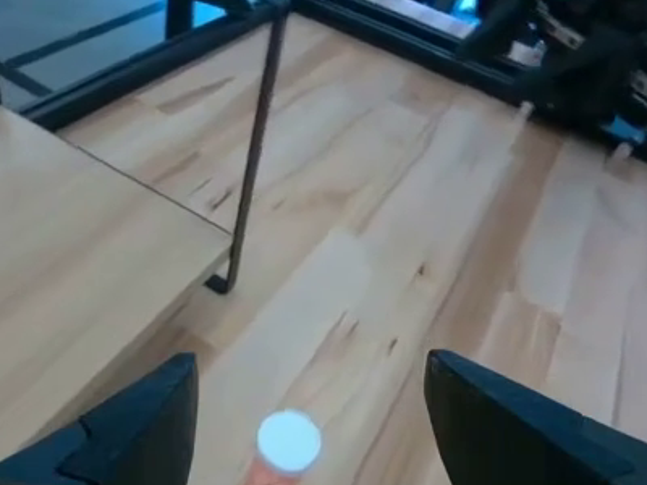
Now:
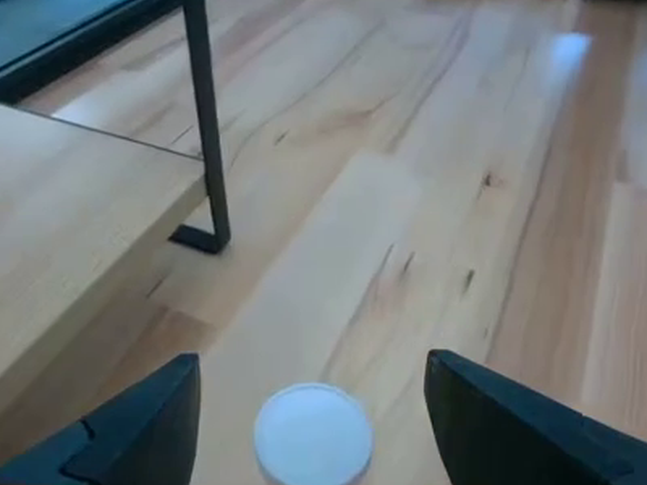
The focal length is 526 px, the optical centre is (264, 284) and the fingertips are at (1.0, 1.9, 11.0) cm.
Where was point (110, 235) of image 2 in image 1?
[166, 283]
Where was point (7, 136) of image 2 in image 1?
[82, 180]
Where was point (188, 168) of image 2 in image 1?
[222, 239]
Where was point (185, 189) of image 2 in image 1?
[218, 255]
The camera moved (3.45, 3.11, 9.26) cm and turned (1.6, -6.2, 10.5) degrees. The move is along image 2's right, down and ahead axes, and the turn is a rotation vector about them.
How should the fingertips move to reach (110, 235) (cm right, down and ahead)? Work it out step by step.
Match in image 1: (166, 283)
Lens distortion: small
Without the rotation = (166, 283) rotated by (-1.6, 6.2, -10.5) degrees = (226, 310)
Disparity in x = 226 - 110 = 116 px
Pixels from centre = 226 - 264 = -38 px
Depth = (focal length × move right - pixels from centre × move ahead) / disparity = (526 × 3.45 - (-38) × 9.26) / 116 = (1814.7 - (-351.88)) / 116 = 2166.58 / 116 = 18.7 cm
Right of the camera = (x - centre x) × depth / focal length = (110 - 264) × 18.7 / 526 = -5.5 cm
Down from the camera = (y - centre y) × depth / focal length = (235 - 284) × 18.7 / 526 = -1.7 cm
From the fingertips = (right, down, depth) - fingertips = (-5.5, -1.7, 18.7) - (1.0, 1.9, 11.0) = (-6.5, -3.6, 7.7) cm
Between the fingers? no
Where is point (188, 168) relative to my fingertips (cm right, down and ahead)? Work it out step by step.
Match in image 1: (222, 239)
Lens distortion: small
Without the rotation = (222, 239) rotated by (-1.6, 6.2, -10.5) degrees = (273, 257)
Disparity in y = 257 - 168 = 89 px
Pixels from centre = 257 - 284 = -27 px
Depth = (focal length × move down - pixels from centre × move ahead) / disparity = (526 × 3.11 - (-27) × 9.26) / 89 = (1635.86 - (-250.02)) / 89 = 1885.88 / 89 = 21.2 cm
Right of the camera = (x - centre x) × depth / focal length = (188 - 264) × 21.2 / 526 = -3.1 cm
Down from the camera = (y - centre y) × depth / focal length = (168 - 284) × 21.2 / 526 = -4.7 cm
From the fingertips = (right, down, depth) - fingertips = (-3.1, -4.7, 21.2) - (1.0, 1.9, 11.0) = (-4.1, -6.6, 10.2) cm
Between the fingers? no
